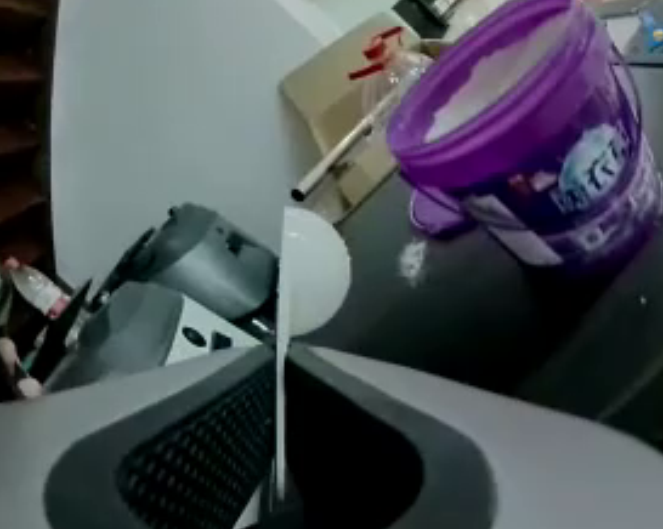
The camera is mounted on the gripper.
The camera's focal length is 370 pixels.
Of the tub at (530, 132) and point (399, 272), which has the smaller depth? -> the tub at (530, 132)
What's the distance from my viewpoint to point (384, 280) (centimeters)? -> 46.5 cm
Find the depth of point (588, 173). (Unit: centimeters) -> 18.8 cm
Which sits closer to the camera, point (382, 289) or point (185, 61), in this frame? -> point (382, 289)
